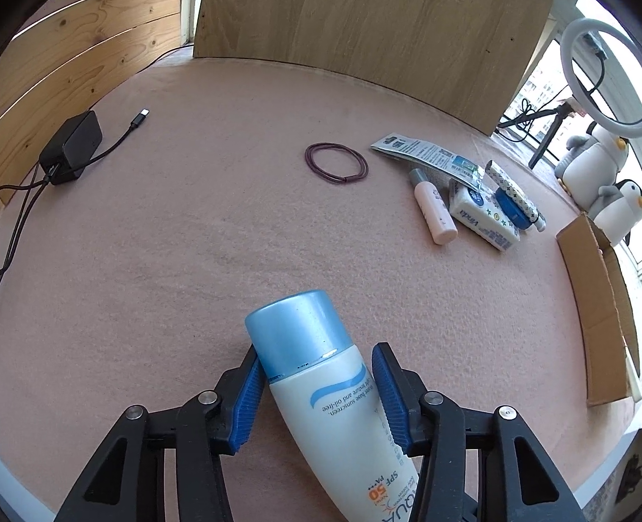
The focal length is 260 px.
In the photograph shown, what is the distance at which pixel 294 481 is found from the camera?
0.094 metres

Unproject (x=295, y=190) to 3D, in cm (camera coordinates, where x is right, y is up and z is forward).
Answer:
(-1.8, 5.1, 18.4)

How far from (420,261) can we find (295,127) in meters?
0.167

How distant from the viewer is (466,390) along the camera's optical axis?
0.136 metres

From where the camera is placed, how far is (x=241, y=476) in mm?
90

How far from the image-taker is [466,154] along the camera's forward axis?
29.3cm

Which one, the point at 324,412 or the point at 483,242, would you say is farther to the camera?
the point at 483,242

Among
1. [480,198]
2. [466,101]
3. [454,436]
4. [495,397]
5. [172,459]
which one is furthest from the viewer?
[466,101]

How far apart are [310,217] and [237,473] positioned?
0.525 feet

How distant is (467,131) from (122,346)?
0.503 metres

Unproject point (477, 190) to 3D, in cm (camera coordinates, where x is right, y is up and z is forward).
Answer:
(13.5, 6.3, 19.1)

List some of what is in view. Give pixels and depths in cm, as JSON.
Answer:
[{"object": "sunscreen bottle", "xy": [341, 417], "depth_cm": 8.6}]

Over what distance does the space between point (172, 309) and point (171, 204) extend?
77 mm

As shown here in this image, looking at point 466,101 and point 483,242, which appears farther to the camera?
point 466,101

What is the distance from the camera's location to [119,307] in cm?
11.7

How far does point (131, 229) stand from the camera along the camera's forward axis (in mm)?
141

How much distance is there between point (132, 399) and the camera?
0.095 meters

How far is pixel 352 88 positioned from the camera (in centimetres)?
31.1
